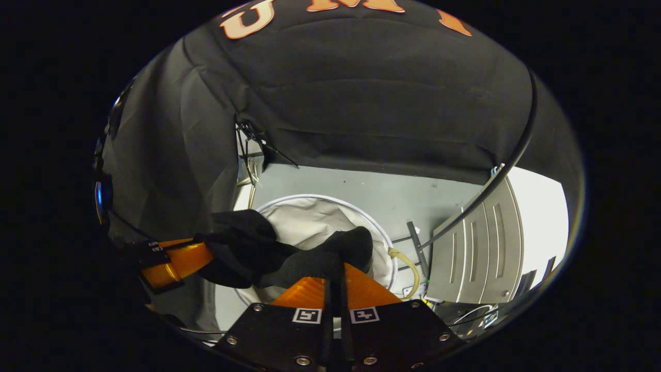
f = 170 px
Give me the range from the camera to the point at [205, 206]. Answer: The point at [205, 206] sits 76.9 cm from the camera.
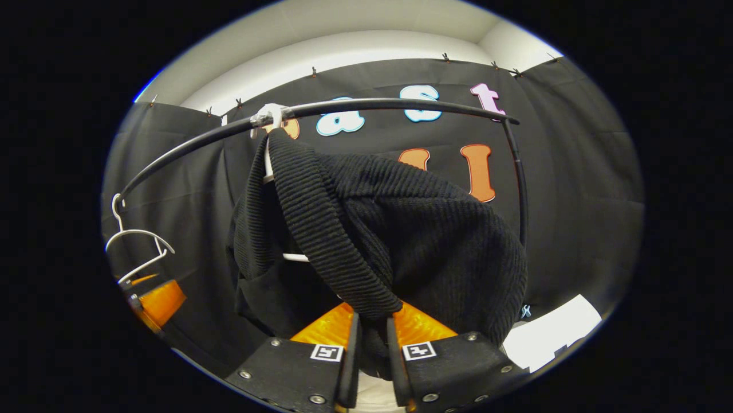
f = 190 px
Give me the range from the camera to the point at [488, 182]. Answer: The point at [488, 182] sits 77.1 cm from the camera.
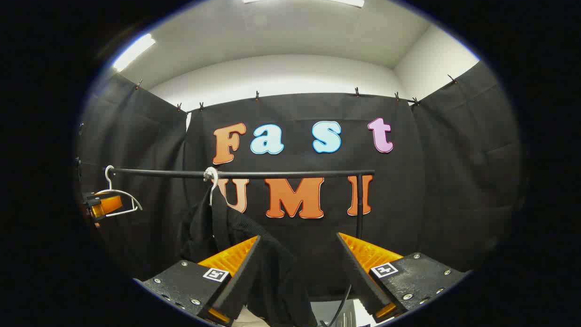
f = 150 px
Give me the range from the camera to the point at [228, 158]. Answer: The point at [228, 158] sits 106.4 cm from the camera.
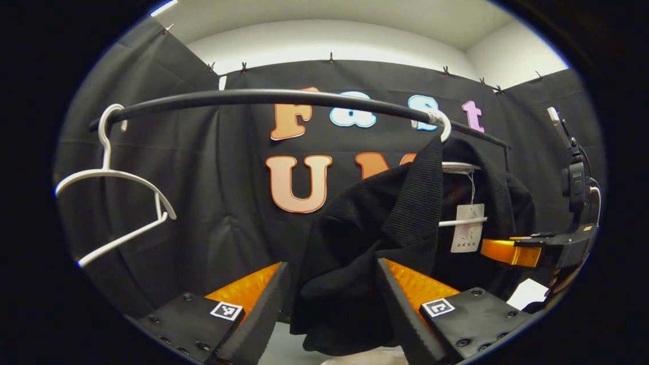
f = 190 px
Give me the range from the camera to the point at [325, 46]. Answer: The point at [325, 46] sits 110.2 cm from the camera.
